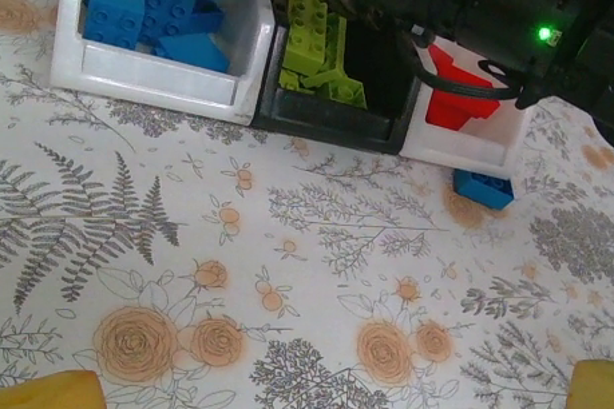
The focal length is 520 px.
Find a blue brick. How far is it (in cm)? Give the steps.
Position in the image: (194, 50)
Opposite edges: (159, 39), (226, 56)
Apparent size = √((226 − 159)² + (56 − 39)²) = 69 px
Real size ≈ 4.4 cm
Depth = focal length × real size ÷ apparent size = 520 × 4.4 ÷ 69 = 33.2 cm
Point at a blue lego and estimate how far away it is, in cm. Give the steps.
Position in the image: (488, 190)
Opposite edges: (454, 184), (512, 197)
Apparent size = √((512 − 454)² + (197 − 184)²) = 59 px
Real size ≈ 5.2 cm
Depth = focal length × real size ÷ apparent size = 520 × 5.2 ÷ 59 = 45.8 cm
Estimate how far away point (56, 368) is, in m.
0.23
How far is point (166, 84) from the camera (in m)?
0.32
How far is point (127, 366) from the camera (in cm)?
24.8
